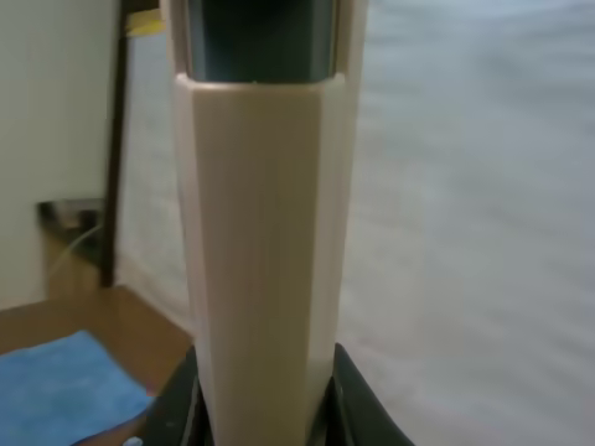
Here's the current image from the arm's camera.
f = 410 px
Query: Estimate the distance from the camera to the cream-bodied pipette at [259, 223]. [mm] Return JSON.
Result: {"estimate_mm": 56}
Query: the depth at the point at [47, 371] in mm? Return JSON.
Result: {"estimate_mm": 709}
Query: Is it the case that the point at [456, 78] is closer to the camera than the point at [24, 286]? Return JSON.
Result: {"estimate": true}
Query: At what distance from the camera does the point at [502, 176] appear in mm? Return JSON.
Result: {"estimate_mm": 497}
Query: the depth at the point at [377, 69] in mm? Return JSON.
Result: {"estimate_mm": 587}
